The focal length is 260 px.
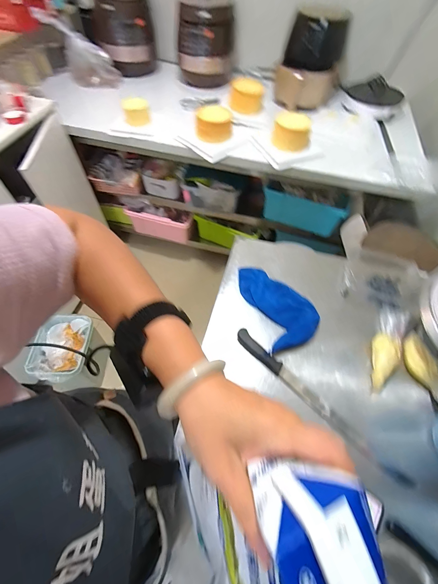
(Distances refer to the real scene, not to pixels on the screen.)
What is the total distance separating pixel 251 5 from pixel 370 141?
0.929 meters

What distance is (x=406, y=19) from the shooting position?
123.4 centimetres

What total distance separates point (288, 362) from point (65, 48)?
189.4cm

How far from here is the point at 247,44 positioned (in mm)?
1381

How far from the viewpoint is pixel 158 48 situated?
143.2 cm

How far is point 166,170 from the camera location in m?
1.340

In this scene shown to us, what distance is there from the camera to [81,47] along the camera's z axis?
131.5cm

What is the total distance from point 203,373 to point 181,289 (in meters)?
1.611

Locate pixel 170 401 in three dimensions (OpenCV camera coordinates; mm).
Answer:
(-37, 82, 198)

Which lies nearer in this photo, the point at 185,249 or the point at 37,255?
the point at 37,255

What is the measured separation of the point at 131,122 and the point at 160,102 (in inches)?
11.90

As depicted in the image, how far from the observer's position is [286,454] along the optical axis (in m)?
0.171

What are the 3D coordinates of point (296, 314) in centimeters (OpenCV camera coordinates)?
(18.9, 5.5, 64.0)

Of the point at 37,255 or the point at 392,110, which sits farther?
the point at 392,110

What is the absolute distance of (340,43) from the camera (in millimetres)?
1144

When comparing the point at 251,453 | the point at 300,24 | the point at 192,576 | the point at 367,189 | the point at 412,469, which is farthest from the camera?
the point at 300,24

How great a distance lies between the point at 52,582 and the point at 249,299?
55.4 centimetres

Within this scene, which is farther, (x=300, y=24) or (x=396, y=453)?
(x=300, y=24)

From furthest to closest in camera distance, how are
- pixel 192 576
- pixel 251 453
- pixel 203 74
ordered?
pixel 203 74 → pixel 192 576 → pixel 251 453

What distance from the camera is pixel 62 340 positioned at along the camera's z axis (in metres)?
1.134

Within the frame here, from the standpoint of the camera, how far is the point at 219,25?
1215mm

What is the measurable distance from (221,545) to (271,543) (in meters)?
0.108

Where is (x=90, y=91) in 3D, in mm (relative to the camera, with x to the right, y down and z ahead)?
(-688, -1074, 1412)
